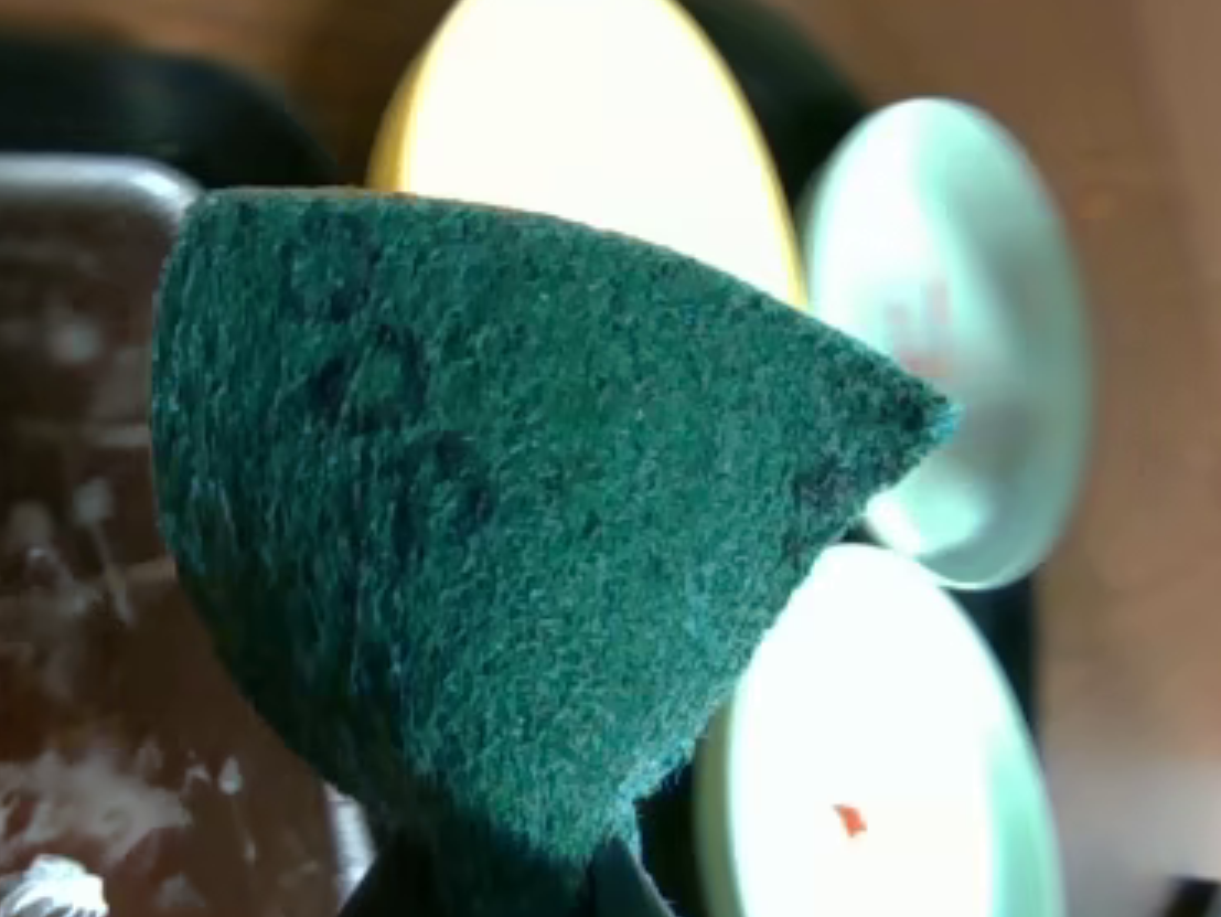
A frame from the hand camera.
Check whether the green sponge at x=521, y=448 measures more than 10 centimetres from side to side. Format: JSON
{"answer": false}

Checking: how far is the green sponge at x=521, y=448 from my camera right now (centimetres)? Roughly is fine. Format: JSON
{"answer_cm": 8}

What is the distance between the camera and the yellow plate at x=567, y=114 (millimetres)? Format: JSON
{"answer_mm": 294}

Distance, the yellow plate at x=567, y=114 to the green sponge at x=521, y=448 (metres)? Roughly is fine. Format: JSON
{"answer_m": 0.24}

